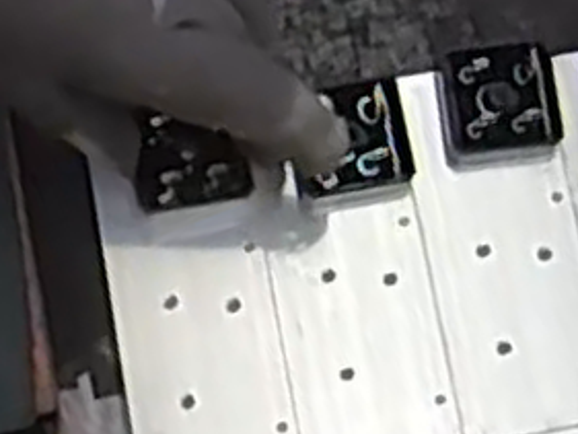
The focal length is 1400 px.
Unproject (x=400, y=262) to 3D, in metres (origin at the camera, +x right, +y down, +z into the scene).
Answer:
(0.035, 0.014, 0.442)

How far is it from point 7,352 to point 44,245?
38mm

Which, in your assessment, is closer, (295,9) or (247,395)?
(247,395)

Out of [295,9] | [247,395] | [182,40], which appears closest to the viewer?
[182,40]

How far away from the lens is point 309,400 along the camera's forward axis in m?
0.431

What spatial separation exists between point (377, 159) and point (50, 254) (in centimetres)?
11.7

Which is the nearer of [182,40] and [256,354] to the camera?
[182,40]

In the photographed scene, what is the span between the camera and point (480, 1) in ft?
1.600

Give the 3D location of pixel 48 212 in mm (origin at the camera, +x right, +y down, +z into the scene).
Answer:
(-81, -1, 471)

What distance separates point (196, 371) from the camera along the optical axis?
43.2 centimetres

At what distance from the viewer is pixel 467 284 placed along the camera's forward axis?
0.440 metres

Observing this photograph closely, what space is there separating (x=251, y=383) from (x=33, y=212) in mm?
99

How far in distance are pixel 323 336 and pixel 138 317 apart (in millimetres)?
58

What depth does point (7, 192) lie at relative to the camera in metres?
0.470

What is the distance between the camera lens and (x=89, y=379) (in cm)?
46.2

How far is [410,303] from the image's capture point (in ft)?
1.440

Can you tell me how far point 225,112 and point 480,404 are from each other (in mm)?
132

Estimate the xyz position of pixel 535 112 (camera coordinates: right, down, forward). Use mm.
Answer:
(77, -33, 436)

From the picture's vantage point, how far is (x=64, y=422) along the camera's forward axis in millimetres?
463

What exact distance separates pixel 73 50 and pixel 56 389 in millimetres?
151

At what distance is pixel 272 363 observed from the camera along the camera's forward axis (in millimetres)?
433

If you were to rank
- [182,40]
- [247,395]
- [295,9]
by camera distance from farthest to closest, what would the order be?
[295,9], [247,395], [182,40]
